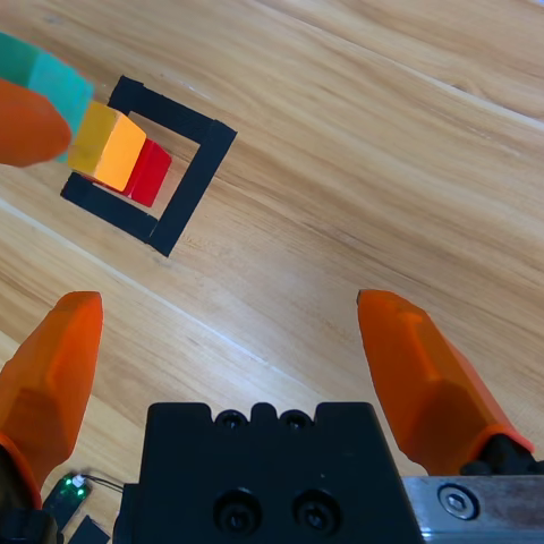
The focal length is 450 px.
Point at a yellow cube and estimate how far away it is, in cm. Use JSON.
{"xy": [108, 144], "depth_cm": 25.2}
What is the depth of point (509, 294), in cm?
27.5
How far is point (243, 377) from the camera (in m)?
0.311
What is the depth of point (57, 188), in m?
0.346
